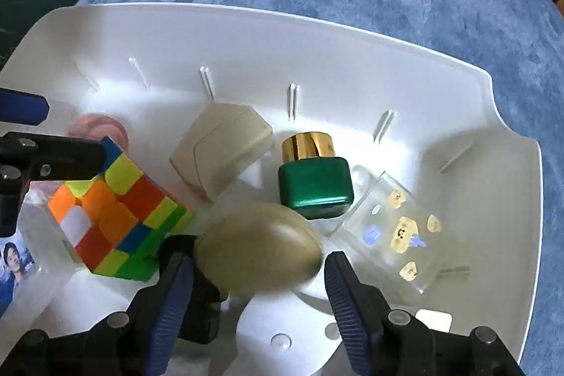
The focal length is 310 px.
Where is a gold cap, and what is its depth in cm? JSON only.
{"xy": [309, 145], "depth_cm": 16.1}
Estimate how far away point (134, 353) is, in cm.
6.7
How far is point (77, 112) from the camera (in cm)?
22.3
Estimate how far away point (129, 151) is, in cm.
20.8
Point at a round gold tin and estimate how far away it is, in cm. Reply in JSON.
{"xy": [260, 247], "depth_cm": 12.0}
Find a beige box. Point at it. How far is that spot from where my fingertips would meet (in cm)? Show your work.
Where the fingertips would meet: at (262, 264), depth ≈ 12.9 cm
Beige box: at (225, 147), depth ≈ 17.4 cm
Forward = object depth − fingertip depth = 17.4 − 12.9 = 4.5 cm
Right of the fingertips ≈ -2.0 cm
Down from the fingertips ≈ -5.5 cm
Distance = √(forward² + right² + down²) = √(4.5² + (-2.0)² + (-5.5)²) = 7.4 cm
